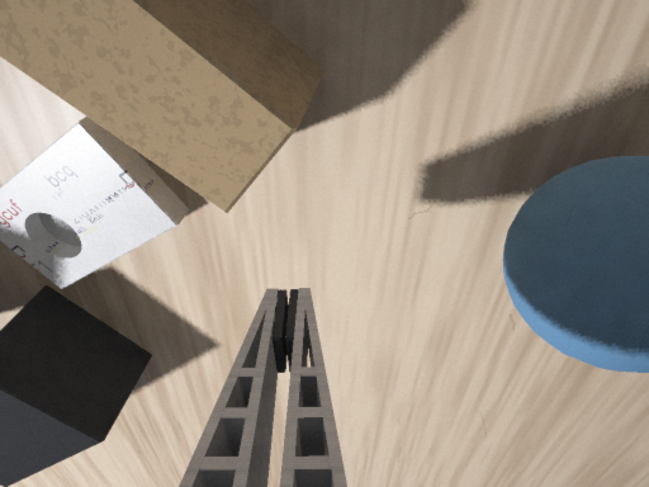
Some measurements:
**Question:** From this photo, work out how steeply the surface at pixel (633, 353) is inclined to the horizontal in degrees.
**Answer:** 12

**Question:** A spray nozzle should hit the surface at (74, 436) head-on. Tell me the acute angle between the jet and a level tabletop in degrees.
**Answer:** 89

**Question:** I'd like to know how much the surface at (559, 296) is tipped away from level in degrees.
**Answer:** 50

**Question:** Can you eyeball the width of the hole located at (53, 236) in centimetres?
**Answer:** 2

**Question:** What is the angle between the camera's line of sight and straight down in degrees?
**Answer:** 39

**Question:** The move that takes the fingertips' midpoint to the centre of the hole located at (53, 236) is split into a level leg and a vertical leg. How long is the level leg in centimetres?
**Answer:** 9

